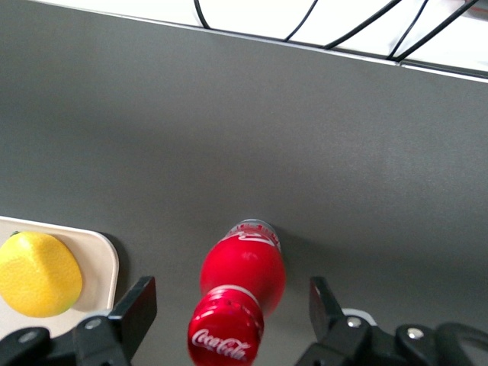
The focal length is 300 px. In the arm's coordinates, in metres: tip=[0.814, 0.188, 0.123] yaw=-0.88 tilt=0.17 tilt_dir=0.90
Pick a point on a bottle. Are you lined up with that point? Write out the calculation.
Bottle: at (242, 276)
Spot straight below the gripper: (229, 284)
Gap right in the picture ≈ 0.008 m
Gap up in the picture ≈ 0.006 m
Picture right, in the arm's axes = (cos(yaw), sin(yaw)) = (cos(-0.88), sin(-0.88)) = (0.637, -0.771)
Picture up, in the arm's axes = (-sin(yaw), cos(yaw)) = (0.771, 0.637)
Move = gap right × picture right + gap up × picture up = 0.008 × (0.637, -0.771) + 0.006 × (0.771, 0.637) = (0.010, -0.002) m
Goal = tip + move = (0.814, 0.188) + (0.010, -0.002) = (0.824, 0.186) m
Length of the move = √(0.010² + (-0.002)²) = 0.010 m
Lined up (within 0.02 m)? 0.010 < 0.02, so yes
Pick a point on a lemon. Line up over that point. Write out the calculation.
Lemon: at (41, 282)
Spot straight below the gripper: (229, 284)
Gap right in the picture ≈ -0.170 m
Gap up in the picture ≈ -0.025 m
Picture right, in the arm's axes = (cos(yaw), sin(yaw)) = (cos(-0.88), sin(-0.88)) = (0.637, -0.771)
Picture up, in the arm's axes = (-sin(yaw), cos(yaw)) = (0.771, 0.637)
Move = gap right × picture right + gap up × picture up = -0.170 × (0.637, -0.771) + (-0.025) × (0.771, 0.637) = (-0.128, 0.115) m
Goal = tip + move = (0.814, 0.188) + (-0.128, 0.115) = (0.686, 0.303) m
Length of the move = √((-0.128)² + 0.115²) = 0.172 m
Lined up to begin with (within 0.02 m)? 0.172 ≥ 0.02, so no
